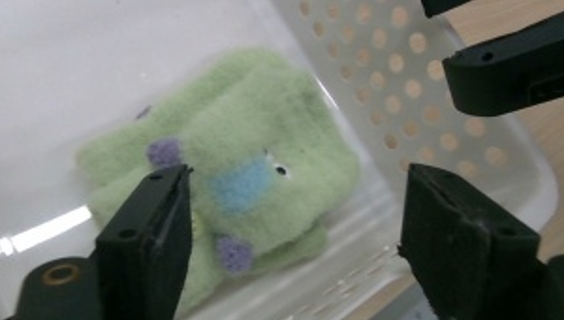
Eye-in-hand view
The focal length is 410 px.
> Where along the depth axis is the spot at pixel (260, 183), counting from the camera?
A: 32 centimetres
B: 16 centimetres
B: 16 centimetres
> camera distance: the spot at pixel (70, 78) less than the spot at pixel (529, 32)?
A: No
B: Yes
A: No
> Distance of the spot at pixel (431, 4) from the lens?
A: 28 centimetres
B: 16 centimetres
B: 16 centimetres
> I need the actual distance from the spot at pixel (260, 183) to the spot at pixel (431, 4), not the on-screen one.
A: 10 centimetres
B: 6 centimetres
A: 10 centimetres
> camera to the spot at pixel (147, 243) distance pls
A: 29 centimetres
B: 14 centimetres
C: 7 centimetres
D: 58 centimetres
C: 7 centimetres
